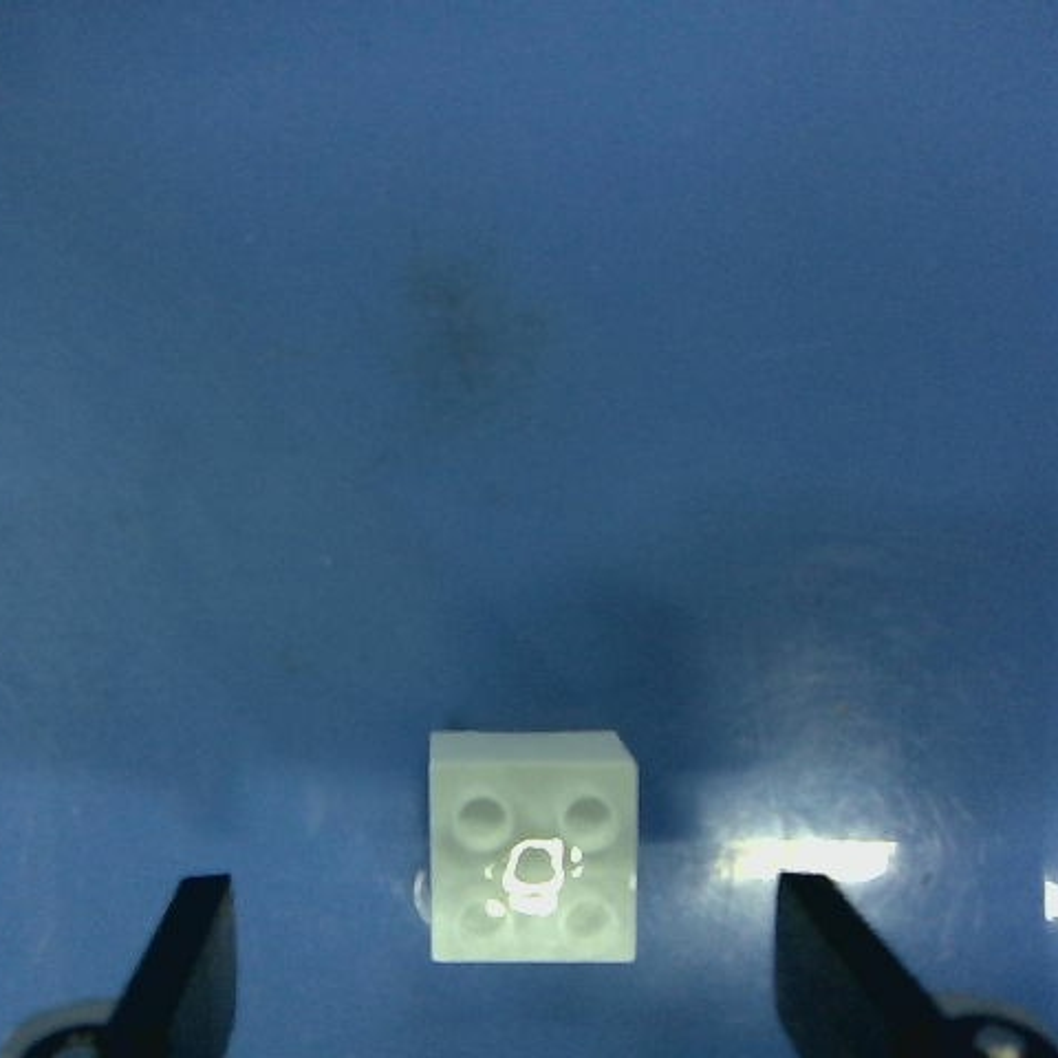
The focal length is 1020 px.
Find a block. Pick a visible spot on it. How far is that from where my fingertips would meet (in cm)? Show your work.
Where the fingertips would meet: at (510, 898), depth ≈ 16.0 cm
Block: at (530, 805), depth ≈ 16.7 cm
Forward = object depth - fingertip depth = 16.7 - 16.0 = 0.7 cm
Right of the fingertips ≈ 0.4 cm
Down from the fingertips ≈ -1.3 cm
Straight-line distance = √(forward² + right² + down²) = √(0.7² + 0.4² + (-1.3)²) = 1.5 cm
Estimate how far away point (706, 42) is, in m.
0.176
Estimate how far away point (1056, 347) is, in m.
0.179
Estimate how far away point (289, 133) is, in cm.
17.8
